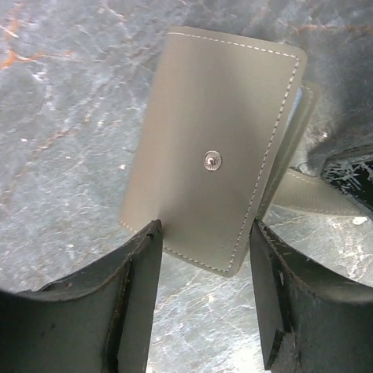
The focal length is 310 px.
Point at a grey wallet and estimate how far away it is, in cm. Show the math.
Position in the image: (205, 110)
Edge pixels: (180, 258), (251, 38)
Apparent size = √((251 - 180)² + (258 - 38)²) = 231 px
Physical size ≈ 10.5 cm
Distance from the camera = focal length · physical size / apparent size = 310 · 10.5 / 231 = 14.1 cm
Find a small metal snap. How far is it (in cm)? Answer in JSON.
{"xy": [212, 161], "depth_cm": 13.9}
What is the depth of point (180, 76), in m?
0.140
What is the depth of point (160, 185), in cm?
15.2
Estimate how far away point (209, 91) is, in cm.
13.4
